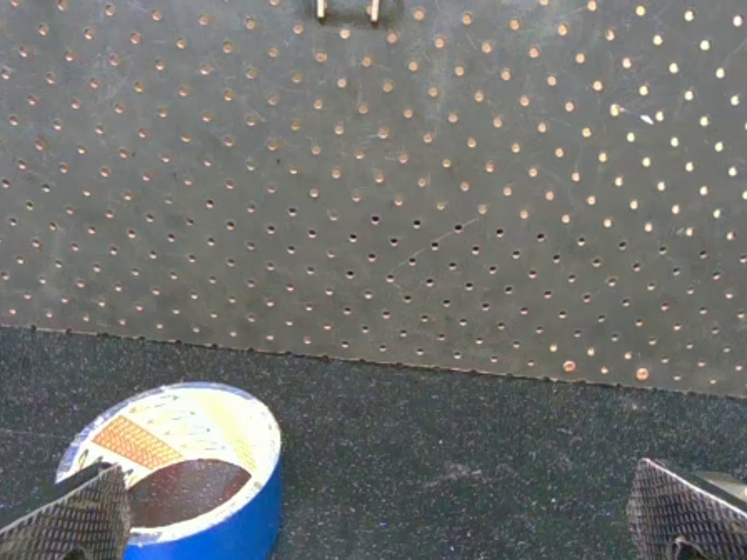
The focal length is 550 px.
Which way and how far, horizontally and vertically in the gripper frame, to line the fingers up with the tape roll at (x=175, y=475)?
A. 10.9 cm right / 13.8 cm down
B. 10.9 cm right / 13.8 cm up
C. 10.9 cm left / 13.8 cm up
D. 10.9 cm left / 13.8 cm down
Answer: D
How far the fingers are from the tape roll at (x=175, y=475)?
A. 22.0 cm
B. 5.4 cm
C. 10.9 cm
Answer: A
